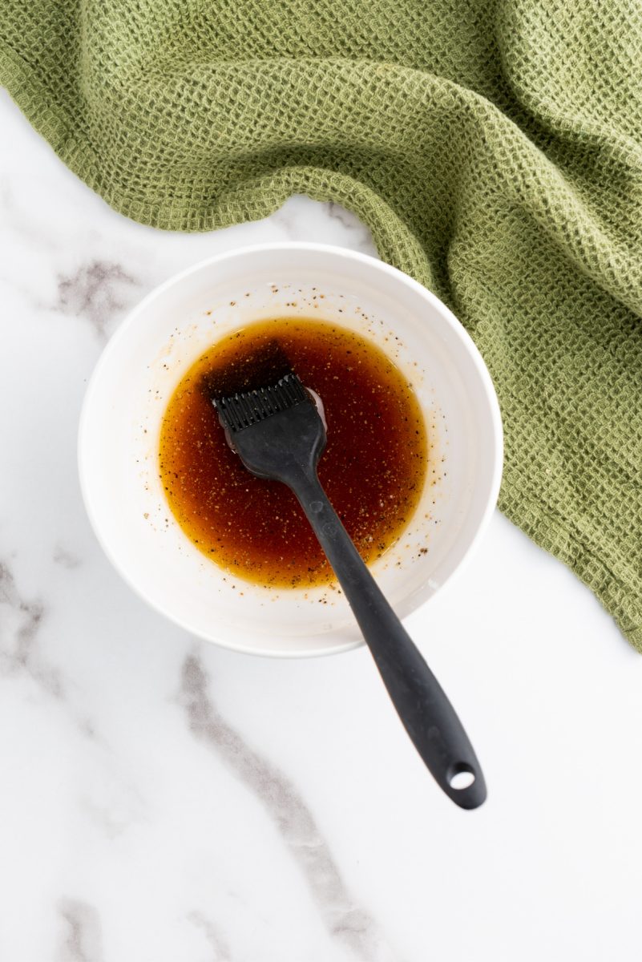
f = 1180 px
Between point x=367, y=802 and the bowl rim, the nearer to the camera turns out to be the bowl rim.
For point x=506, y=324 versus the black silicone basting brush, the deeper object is point x=506, y=324.
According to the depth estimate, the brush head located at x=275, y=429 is 0.455 m from the camera.
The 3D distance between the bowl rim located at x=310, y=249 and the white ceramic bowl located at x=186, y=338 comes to 0.065 m.
